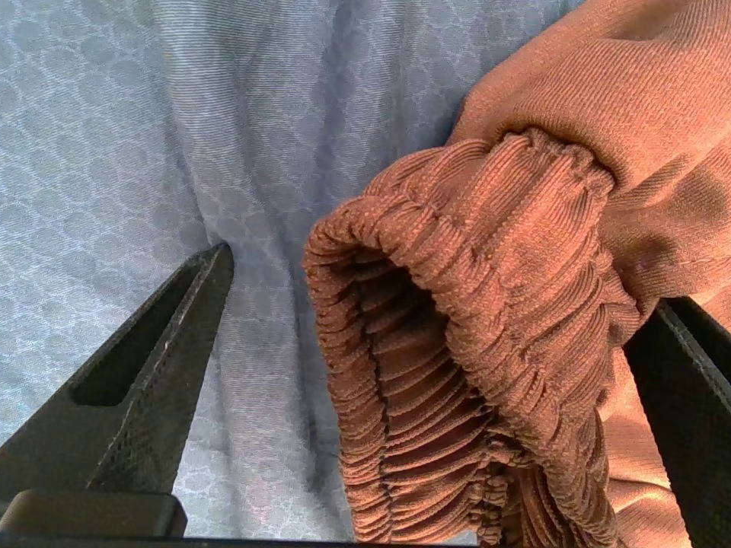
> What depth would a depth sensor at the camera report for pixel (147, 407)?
8.1cm
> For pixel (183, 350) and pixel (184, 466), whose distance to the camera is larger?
pixel (184, 466)
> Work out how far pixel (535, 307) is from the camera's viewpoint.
8.8cm
